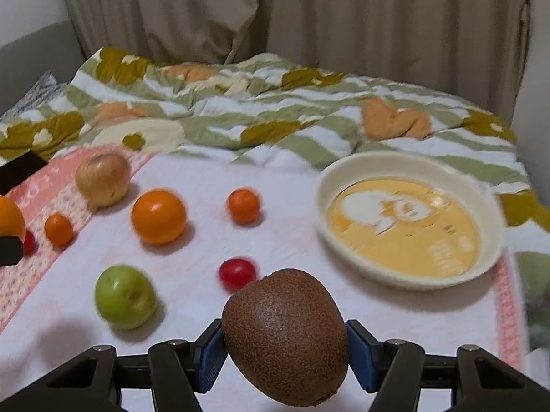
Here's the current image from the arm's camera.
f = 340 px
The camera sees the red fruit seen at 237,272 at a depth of 11.1 in.
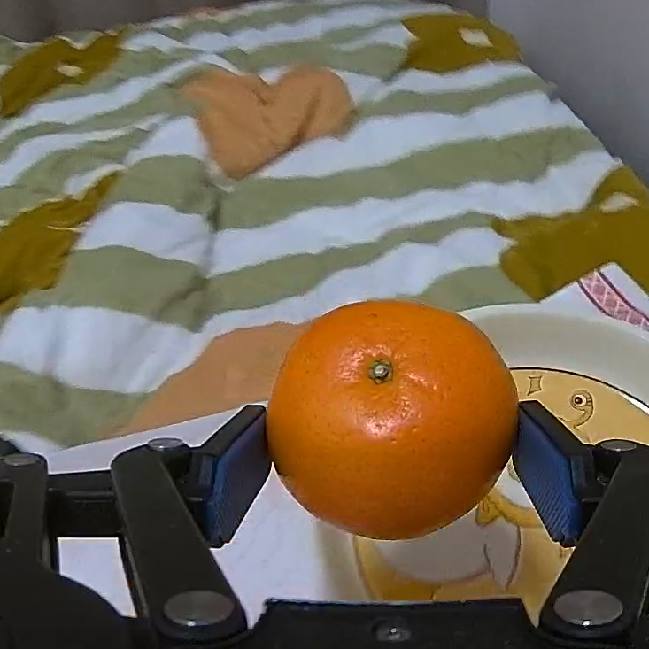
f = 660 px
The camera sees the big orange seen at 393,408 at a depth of 5.0 in.
